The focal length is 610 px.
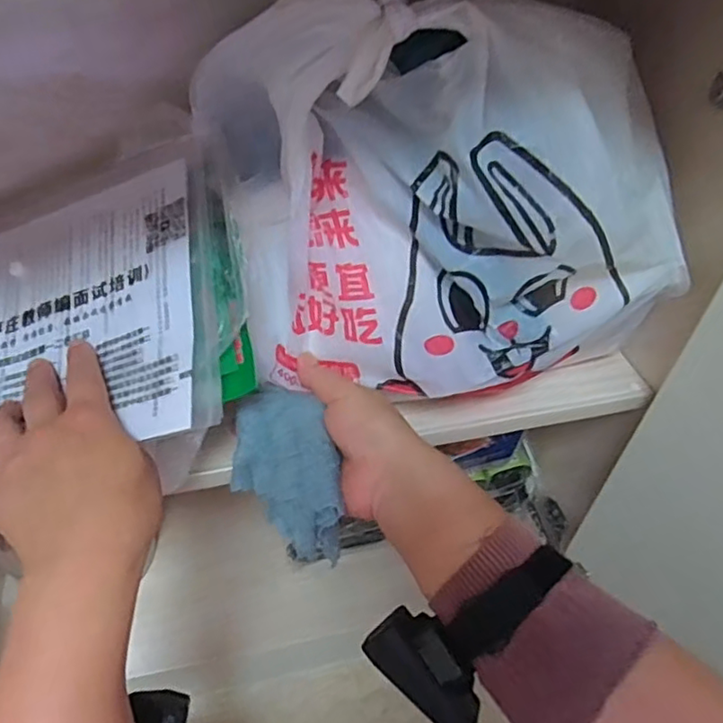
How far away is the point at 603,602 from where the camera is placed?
1.060 ft

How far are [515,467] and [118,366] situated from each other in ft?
1.624

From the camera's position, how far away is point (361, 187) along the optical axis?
1.273 feet

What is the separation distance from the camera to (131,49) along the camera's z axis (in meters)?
0.471

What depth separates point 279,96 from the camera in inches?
13.68

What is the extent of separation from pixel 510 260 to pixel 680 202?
172 mm

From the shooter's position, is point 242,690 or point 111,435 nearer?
point 111,435

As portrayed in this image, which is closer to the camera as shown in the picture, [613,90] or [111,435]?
[111,435]

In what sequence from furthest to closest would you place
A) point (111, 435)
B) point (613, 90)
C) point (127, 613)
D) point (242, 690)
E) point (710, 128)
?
point (242, 690), point (710, 128), point (613, 90), point (111, 435), point (127, 613)

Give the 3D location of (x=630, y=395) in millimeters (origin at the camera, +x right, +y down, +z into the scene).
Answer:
(222, 28, 523)

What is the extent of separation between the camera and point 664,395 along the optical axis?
0.497 metres

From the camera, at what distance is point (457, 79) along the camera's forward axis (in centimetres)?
32.7

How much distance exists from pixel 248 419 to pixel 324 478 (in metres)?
0.067

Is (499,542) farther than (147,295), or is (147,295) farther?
(147,295)

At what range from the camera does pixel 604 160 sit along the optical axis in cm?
36.4

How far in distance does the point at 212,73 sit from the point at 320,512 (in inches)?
11.32

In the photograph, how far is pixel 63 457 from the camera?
0.312m

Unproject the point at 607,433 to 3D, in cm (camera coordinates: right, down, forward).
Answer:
(25.7, 7.5, 66.0)

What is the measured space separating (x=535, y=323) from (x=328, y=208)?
159mm

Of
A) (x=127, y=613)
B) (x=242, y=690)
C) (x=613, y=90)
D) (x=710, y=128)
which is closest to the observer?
(x=127, y=613)

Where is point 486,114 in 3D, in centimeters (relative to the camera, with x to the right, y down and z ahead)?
(6.7, -13.4, 33.7)

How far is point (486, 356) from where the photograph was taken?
42.7 cm

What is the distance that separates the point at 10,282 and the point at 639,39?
51.1 centimetres
